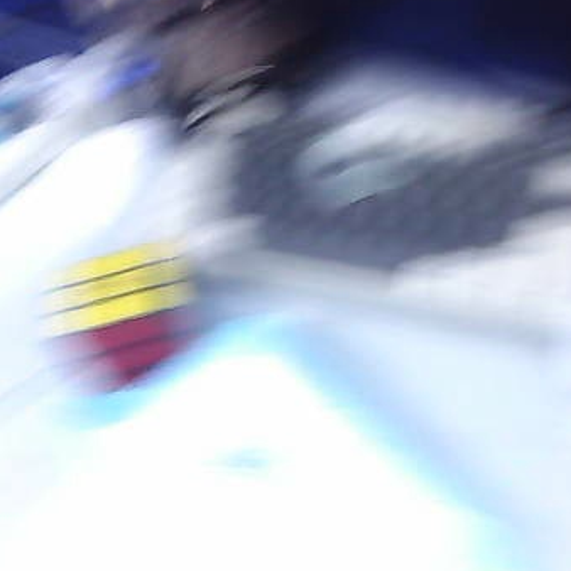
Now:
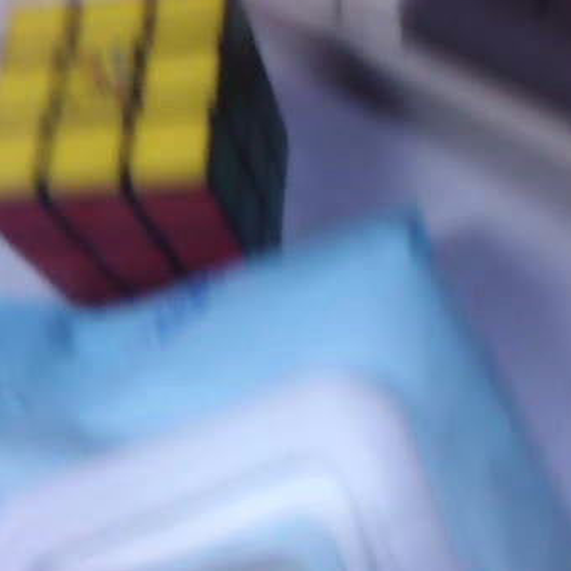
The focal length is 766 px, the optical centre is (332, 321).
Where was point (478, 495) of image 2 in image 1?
[326, 381]
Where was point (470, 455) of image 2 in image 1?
[321, 371]
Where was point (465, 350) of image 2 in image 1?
[313, 344]
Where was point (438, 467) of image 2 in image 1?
[310, 375]
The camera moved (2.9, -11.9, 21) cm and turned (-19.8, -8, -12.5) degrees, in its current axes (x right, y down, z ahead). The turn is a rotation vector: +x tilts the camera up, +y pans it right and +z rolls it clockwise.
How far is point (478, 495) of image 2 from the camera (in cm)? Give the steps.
Match in image 1: (326, 381)
Lens distortion: small
With the camera's turn undone = (326, 381) rotated by (19.8, 8, 12.5) degrees = (452, 122)
Parallax in y = 122 - 495 = -373 px
Pixels from centre = 122 - 321 = -199 px
Depth = (focal length · move down - pixels from centre · move ahead) / parallax = (766 · (-11.9) - (-199) · 21) / (-373) = (-9115.4 - (-4179)) / (-373) = -4936.4 / (-373) = 13.2 cm
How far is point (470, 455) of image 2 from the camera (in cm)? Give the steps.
Match in image 1: (321, 371)
Lens distortion: small
With the camera's turn undone = (321, 371) rotated by (19.8, 8, 12.5) degrees = (449, 110)
Parallax in y = 110 - 455 = -345 px
Pixels from centre = 110 - 321 = -211 px
Depth = (focal length · move down - pixels from centre · move ahead) / parallax = (766 · (-11.9) - (-211) · 21) / (-345) = (-9115.4 - (-4431)) / (-345) = -4684.4 / (-345) = 13.6 cm
